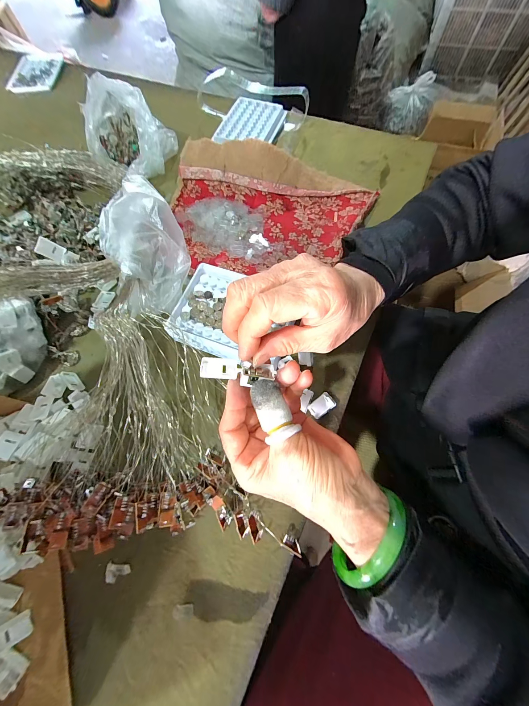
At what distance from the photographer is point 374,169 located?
41.4cm

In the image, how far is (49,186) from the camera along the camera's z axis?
412 millimetres

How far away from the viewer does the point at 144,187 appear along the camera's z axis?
29.1cm

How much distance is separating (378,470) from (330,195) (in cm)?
42.2

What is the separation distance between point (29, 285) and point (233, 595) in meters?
0.342

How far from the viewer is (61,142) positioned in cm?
52.4

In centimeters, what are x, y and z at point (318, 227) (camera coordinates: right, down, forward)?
(7.4, -17.1, 35.4)

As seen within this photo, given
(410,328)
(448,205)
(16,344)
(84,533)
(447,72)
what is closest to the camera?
(84,533)

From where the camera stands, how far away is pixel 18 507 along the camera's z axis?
218 millimetres

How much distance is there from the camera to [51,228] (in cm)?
35.3

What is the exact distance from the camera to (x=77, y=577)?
232 mm

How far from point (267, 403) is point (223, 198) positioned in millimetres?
332

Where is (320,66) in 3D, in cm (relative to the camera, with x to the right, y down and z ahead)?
(23.2, -118.6, 107.2)

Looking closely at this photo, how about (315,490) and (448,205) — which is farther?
(448,205)

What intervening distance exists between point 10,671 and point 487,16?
118.21 inches

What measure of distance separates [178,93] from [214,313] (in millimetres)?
538

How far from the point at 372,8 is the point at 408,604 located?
1.816 metres

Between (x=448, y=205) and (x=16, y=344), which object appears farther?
(x=16, y=344)

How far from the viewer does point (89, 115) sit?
0.386m

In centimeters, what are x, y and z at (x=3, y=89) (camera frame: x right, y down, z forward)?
(-54.6, -55.1, 54.2)

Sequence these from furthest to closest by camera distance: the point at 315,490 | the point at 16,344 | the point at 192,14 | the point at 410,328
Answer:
the point at 192,14
the point at 410,328
the point at 16,344
the point at 315,490

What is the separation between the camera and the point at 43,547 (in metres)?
0.195

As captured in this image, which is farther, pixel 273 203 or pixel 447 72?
pixel 447 72
